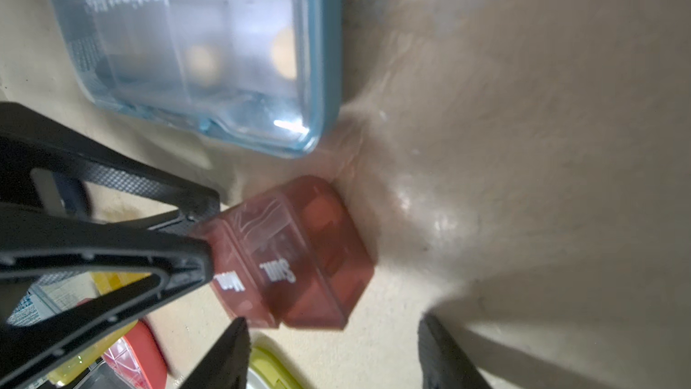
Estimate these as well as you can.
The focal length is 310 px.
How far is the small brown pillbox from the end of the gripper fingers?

32 mm.

